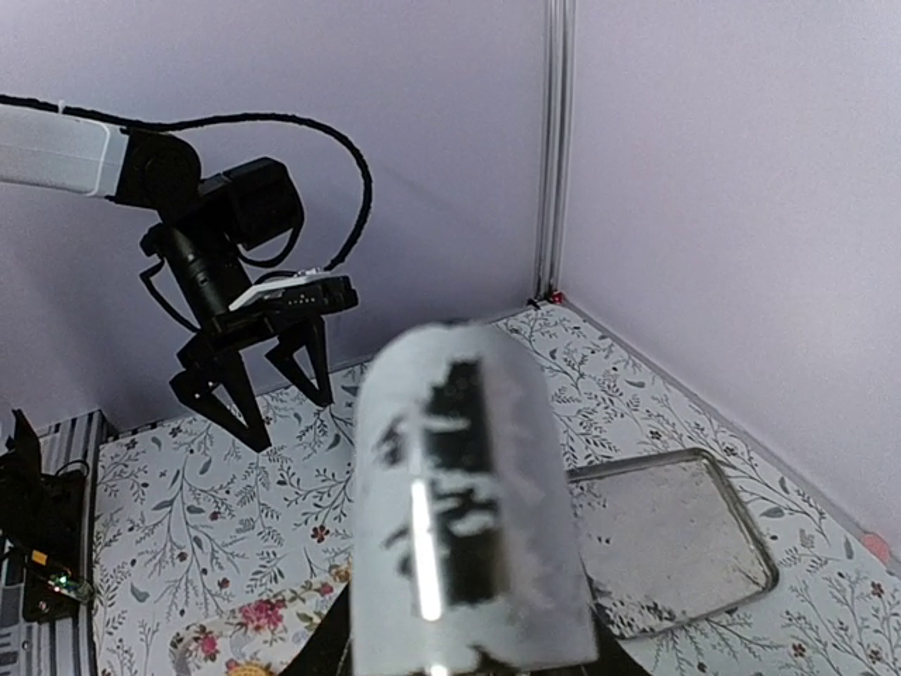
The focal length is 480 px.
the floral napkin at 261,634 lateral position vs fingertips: 0.158 metres to the left.
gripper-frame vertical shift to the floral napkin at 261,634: 0.271 metres down.
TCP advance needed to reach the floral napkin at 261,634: 0.124 metres.
